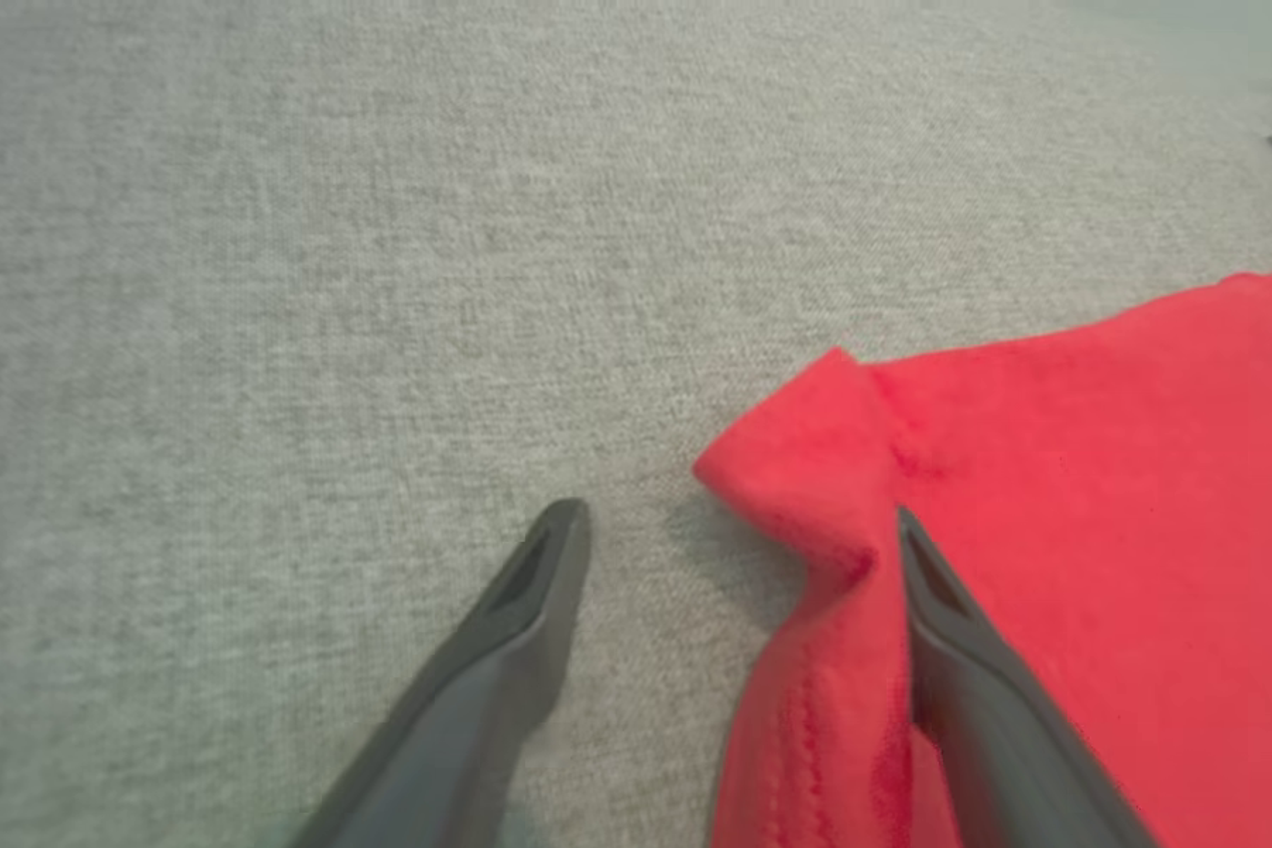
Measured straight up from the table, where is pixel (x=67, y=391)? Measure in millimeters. Its height is 0 mm.
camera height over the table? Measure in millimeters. The camera is at 90 mm.
